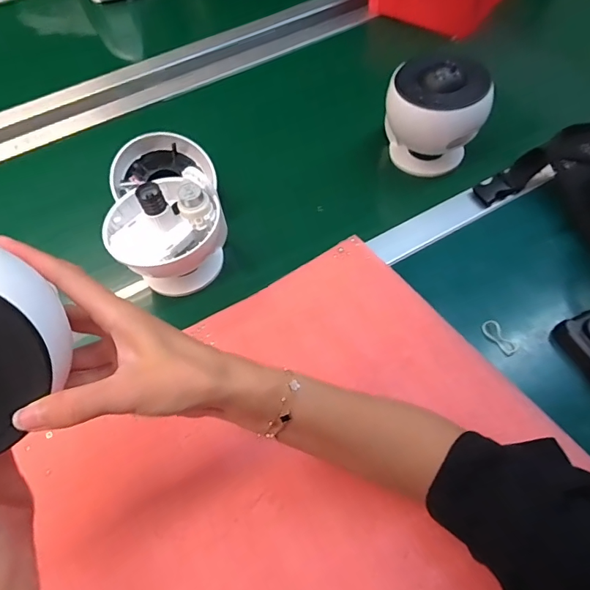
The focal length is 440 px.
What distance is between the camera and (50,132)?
66.3cm

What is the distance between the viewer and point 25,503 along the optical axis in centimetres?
27.3

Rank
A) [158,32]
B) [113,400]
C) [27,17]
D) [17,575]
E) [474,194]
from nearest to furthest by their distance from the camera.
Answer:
[113,400] → [17,575] → [474,194] → [27,17] → [158,32]

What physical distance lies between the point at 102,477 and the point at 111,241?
8.73 inches

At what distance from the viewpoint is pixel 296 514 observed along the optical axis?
13.71 inches

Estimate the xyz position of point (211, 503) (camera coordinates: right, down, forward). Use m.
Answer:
(-0.067, 0.169, 0.354)

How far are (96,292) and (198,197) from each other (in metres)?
0.209

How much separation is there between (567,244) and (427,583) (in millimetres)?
369

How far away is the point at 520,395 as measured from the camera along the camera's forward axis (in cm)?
38.4

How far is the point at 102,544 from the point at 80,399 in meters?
0.201

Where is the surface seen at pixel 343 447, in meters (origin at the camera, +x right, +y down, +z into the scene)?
(0.032, 0.100, 0.285)

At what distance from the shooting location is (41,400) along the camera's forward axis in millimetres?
214

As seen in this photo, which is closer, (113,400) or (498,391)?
(113,400)

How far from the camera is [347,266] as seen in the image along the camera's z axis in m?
0.470

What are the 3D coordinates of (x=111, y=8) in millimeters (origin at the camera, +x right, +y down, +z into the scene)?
(-371, -580, 881)

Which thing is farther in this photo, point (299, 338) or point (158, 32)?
point (158, 32)

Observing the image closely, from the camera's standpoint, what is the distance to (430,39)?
75.3 centimetres

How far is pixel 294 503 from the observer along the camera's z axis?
1.156ft

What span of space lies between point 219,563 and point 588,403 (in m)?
0.347

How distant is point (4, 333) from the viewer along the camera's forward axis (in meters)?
0.205

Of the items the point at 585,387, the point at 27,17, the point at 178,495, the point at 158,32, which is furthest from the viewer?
the point at 158,32

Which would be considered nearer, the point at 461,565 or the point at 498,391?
the point at 461,565

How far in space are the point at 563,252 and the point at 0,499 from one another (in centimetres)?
54.5
